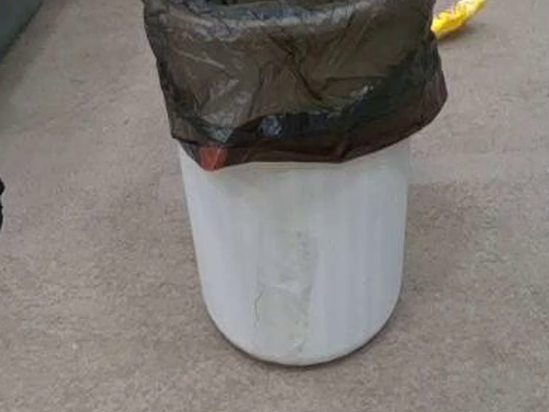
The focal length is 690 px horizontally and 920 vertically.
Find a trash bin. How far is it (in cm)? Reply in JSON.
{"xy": [285, 11], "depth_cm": 47.2}
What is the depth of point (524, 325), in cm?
61.5
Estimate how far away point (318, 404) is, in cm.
56.8
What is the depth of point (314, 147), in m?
0.510
